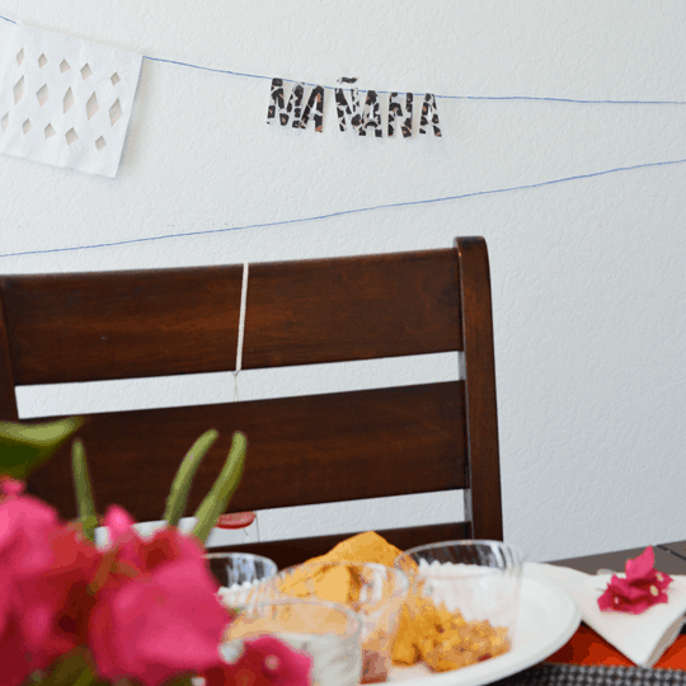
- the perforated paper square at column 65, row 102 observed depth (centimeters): 188
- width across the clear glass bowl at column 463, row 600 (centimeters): 7
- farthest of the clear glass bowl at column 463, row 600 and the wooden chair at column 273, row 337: wooden chair
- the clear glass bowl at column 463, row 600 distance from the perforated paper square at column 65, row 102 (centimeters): 106
